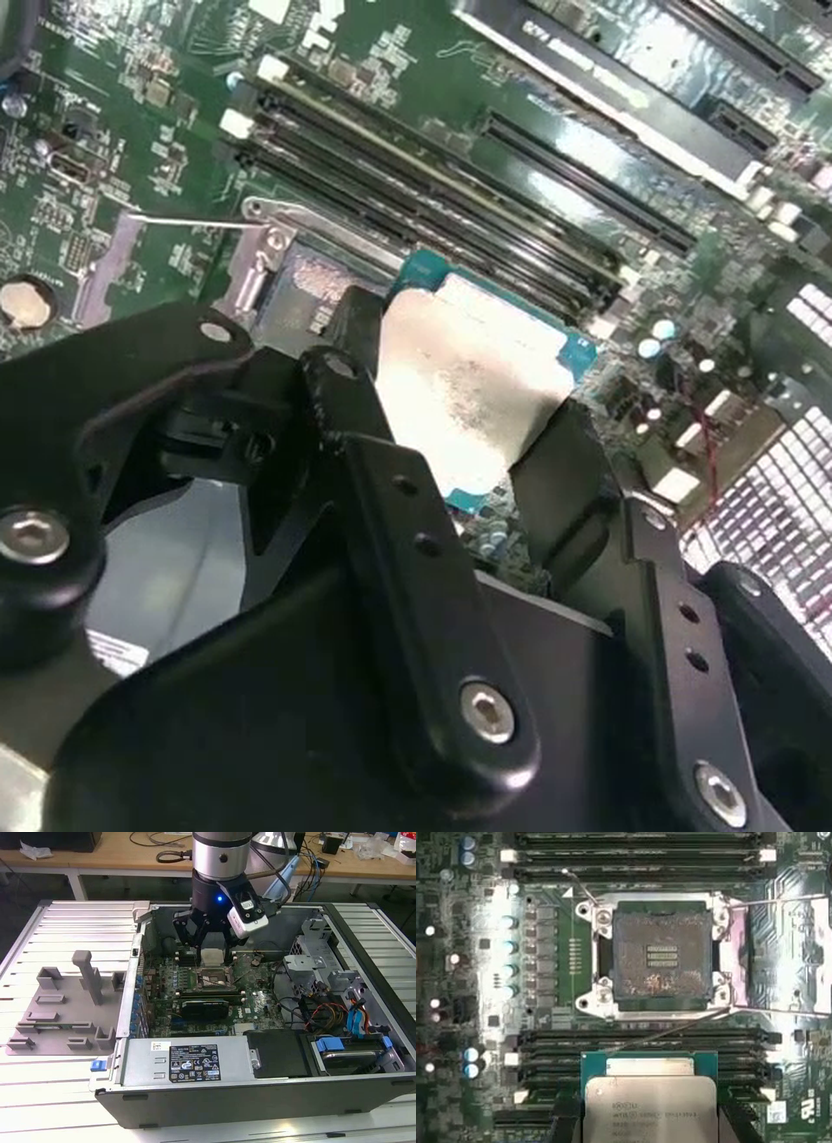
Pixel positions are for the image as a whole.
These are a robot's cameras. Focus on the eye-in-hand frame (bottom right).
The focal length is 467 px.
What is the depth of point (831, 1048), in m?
0.281
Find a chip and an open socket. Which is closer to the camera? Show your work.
Chip: pixel (651, 1139), depth ≈ 14.4 cm
Open socket: pixel (663, 954), depth ≈ 27.8 cm
Comparison: 14.4 < 27.8
Closer: chip
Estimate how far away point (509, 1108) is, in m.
0.278
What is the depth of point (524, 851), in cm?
27.3
